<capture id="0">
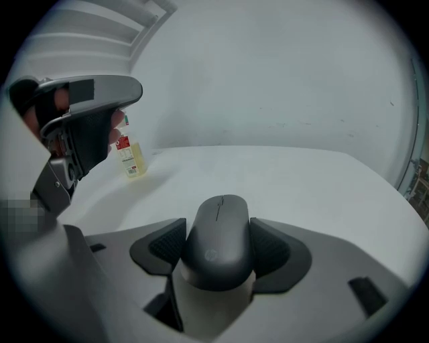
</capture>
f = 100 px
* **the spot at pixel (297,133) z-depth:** 476 mm
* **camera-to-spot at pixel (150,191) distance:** 219 mm
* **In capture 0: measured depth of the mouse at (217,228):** 78 mm
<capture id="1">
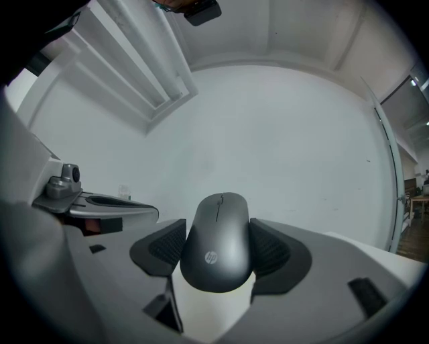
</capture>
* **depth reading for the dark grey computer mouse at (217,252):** 60 mm
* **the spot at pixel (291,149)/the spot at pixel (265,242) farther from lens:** the spot at pixel (291,149)
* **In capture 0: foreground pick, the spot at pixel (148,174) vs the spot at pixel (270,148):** the spot at pixel (148,174)
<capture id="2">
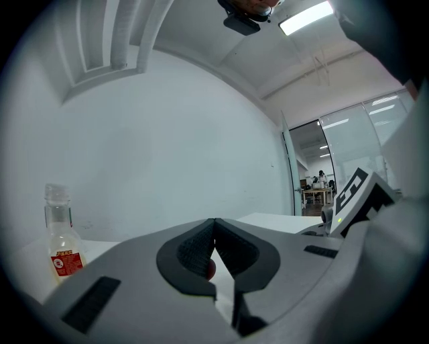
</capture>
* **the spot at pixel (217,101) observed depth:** 963 mm
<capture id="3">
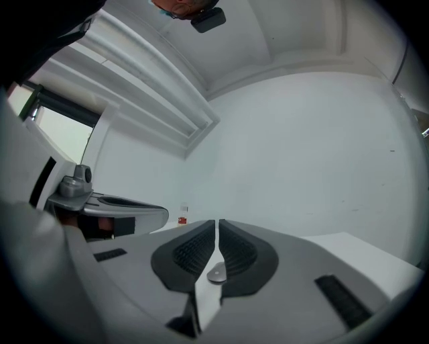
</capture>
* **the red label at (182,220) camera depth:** 474 mm
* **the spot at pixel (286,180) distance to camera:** 668 mm
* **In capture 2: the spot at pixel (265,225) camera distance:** 520 mm
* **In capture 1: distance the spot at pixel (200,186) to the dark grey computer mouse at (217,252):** 633 mm
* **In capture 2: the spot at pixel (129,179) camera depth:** 450 mm
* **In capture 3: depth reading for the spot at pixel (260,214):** 707 mm
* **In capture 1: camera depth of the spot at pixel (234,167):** 657 mm
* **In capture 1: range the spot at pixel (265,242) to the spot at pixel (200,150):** 719 mm
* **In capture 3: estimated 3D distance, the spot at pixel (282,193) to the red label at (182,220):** 692 mm
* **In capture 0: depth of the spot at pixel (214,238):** 70 mm
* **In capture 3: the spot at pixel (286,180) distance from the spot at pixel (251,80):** 1632 mm
